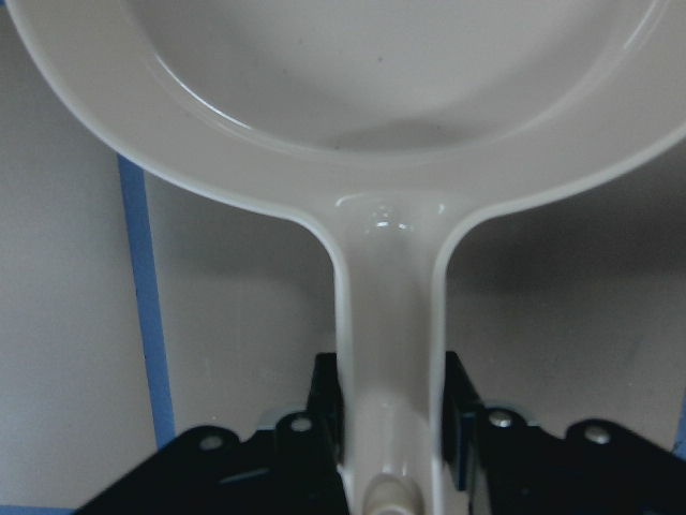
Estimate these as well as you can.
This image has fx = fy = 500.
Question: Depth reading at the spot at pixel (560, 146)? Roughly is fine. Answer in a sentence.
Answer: Looking through the camera, the spot at pixel (560, 146) is about 16cm away.

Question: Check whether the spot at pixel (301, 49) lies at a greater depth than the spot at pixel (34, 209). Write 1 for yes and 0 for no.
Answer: 0

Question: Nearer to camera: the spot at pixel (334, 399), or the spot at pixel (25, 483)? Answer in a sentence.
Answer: Between the spot at pixel (334, 399) and the spot at pixel (25, 483), the one that comes first in depth is the spot at pixel (334, 399).

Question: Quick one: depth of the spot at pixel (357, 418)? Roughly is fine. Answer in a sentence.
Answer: The distance from the camera to the spot at pixel (357, 418) is 14cm.

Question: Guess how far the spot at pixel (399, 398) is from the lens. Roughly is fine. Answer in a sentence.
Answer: The distance from the camera to the spot at pixel (399, 398) is 14cm.

